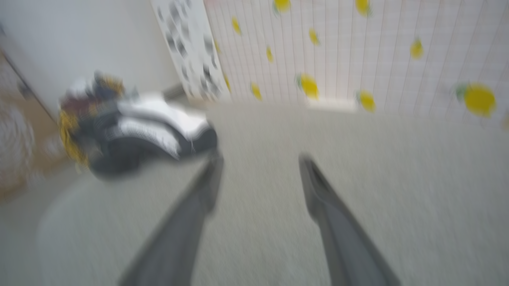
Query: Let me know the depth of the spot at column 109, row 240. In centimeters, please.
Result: Roughly 24 cm
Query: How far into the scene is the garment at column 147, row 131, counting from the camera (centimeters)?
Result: Roughly 32 cm
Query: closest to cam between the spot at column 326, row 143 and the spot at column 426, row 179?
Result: The spot at column 426, row 179
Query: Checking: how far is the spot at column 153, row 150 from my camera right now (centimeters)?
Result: Roughly 35 cm
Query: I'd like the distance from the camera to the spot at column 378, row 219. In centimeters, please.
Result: Roughly 18 cm
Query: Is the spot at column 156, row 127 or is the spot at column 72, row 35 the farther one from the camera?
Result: The spot at column 72, row 35
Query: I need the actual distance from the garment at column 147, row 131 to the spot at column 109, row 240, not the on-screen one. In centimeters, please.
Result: Roughly 16 cm
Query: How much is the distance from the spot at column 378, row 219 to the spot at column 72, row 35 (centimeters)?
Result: Roughly 200 cm
